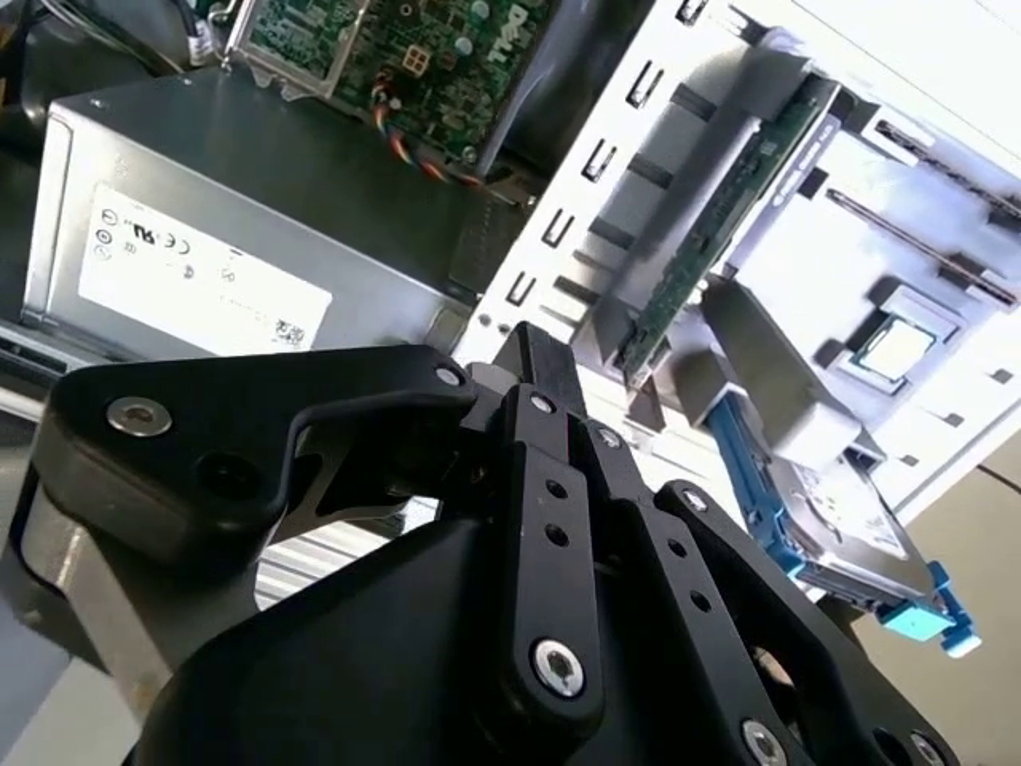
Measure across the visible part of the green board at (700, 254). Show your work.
Physical size ≈ 15.8 cm
Edge pixels: (623, 371), (819, 78)
Apparent size = √((819 - 623)² + (371 - 78)²) = 353 px
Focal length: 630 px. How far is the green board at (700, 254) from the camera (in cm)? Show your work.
Distance = focal length × physical size / apparent size = 630 × 15.8 / 353 = 28.2 cm
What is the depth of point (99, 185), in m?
0.195
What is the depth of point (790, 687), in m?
0.091
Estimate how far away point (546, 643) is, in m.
0.064
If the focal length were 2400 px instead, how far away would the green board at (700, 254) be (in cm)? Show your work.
Distance = focal length × physical size / apparent size = 2400 × 15.8 / 353 = 107.4 cm
